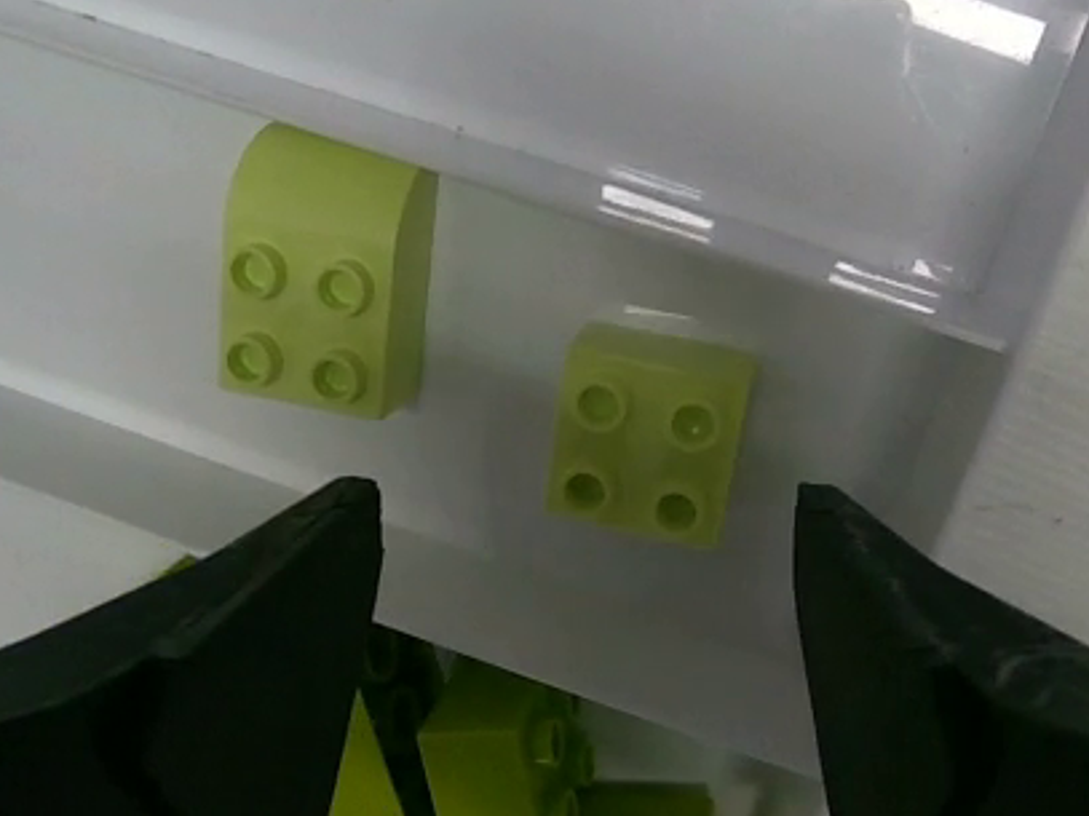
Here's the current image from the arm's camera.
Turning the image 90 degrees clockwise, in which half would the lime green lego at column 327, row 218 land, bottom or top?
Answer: Top.
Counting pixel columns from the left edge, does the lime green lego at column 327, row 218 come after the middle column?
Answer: No.
